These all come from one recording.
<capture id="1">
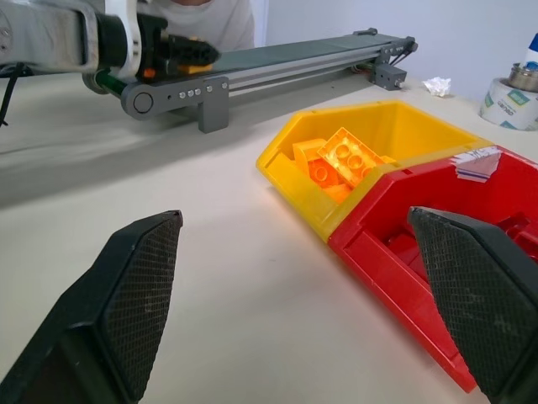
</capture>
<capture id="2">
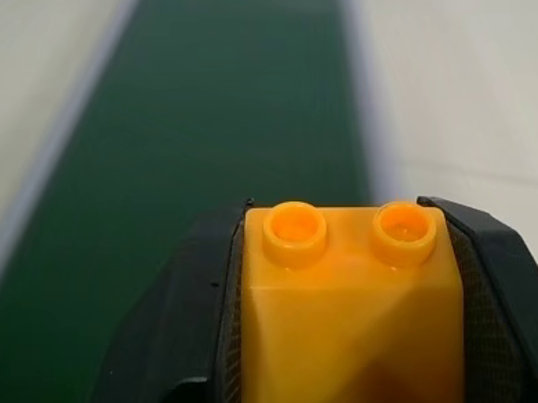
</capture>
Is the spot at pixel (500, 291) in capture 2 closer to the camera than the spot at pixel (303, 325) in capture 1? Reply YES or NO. YES
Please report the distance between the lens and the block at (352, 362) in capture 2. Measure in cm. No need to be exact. approx. 7 cm
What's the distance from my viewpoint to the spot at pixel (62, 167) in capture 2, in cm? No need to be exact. approx. 13 cm
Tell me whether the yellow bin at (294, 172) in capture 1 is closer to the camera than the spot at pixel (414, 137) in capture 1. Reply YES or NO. YES
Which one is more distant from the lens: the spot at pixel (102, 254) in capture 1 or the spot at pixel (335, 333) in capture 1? the spot at pixel (335, 333) in capture 1
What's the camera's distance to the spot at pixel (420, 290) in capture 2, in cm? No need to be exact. approx. 7 cm
